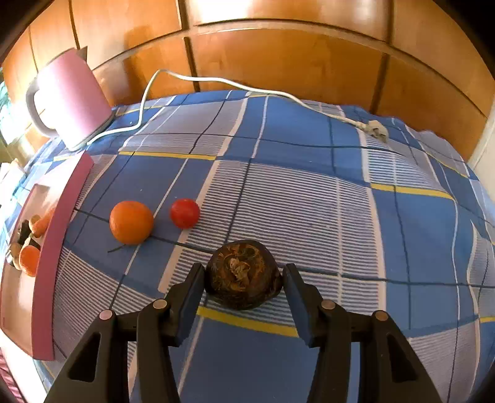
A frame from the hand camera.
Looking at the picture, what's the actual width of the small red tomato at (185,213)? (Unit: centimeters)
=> about 2.5 centimeters
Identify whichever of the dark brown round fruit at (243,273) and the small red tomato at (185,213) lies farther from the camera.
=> the small red tomato
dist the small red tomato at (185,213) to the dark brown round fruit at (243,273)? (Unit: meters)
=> about 0.070 meters
